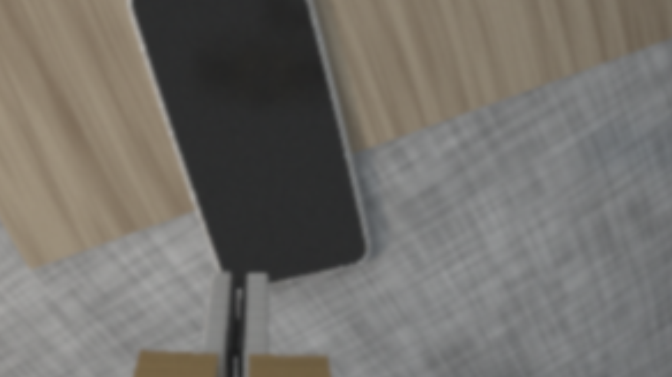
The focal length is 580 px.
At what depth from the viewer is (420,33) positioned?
0.235m

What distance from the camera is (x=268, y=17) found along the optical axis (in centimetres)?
21.9

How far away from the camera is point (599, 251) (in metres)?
0.290

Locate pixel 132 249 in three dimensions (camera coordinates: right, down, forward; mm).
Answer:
(-97, 29, 265)

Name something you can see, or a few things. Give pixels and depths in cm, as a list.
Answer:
- phone [254,111]: 23.3 cm

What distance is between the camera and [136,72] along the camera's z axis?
230 mm

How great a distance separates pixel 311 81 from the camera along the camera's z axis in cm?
23.1

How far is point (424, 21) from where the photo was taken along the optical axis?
0.233m

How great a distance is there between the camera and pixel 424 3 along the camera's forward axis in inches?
9.07

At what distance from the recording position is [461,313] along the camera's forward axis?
0.970ft

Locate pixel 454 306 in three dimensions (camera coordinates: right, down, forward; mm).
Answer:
(62, 61, 294)
